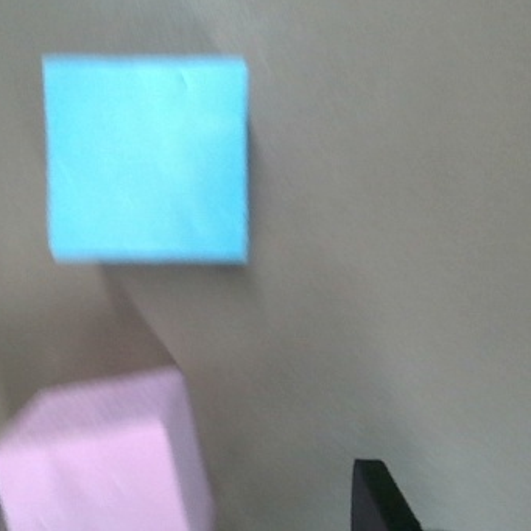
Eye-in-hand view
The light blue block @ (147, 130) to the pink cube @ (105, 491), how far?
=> Just about 11.6 centimetres.
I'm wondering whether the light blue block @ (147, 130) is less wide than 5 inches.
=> yes
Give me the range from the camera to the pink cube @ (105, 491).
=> It's roughly 19.6 centimetres from the lens.
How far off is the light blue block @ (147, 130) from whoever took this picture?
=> Around 18.3 centimetres.
